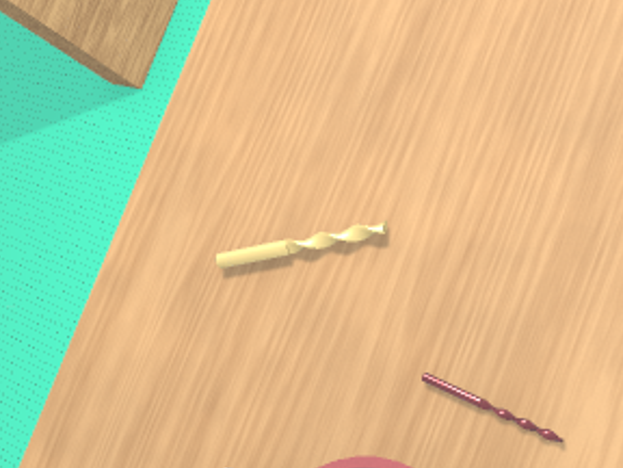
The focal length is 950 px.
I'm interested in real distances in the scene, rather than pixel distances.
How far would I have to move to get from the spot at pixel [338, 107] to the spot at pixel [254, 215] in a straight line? About 5.5 cm.
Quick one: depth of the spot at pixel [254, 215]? About 38.8 cm.
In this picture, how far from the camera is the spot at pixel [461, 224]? About 33.6 cm.
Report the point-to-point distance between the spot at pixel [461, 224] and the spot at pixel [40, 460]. About 21.2 cm.
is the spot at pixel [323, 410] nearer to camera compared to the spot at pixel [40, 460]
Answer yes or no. Yes.
